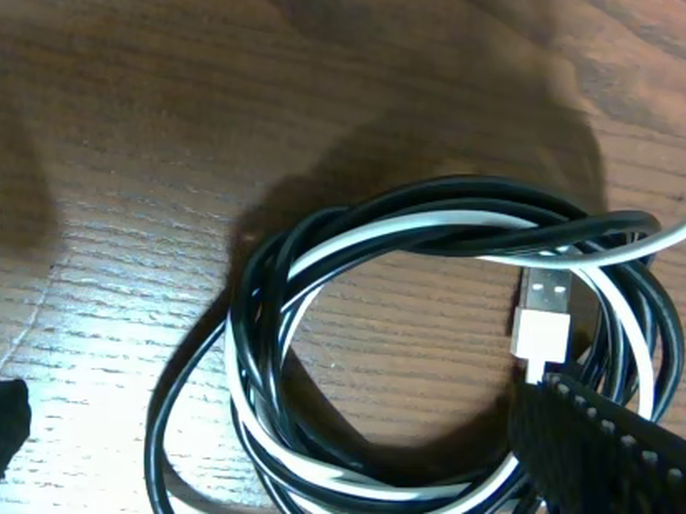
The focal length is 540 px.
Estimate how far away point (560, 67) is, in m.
0.14
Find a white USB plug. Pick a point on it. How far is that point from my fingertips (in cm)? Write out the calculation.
Where the fingertips would meet: pixel (267, 407), depth ≈ 9.5 cm
White USB plug: pixel (539, 329), depth ≈ 14.6 cm
Forward = object depth − fingertip depth = 14.6 − 9.5 = 5.1 cm
Right of the fingertips ≈ 7.4 cm
Down from the fingertips ≈ -0.3 cm
Straight-line distance = √(forward² + right² + down²) = √(5.1² + 7.4² + (-0.3)²) = 9.0 cm
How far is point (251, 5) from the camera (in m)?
0.12
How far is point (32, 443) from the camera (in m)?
0.13
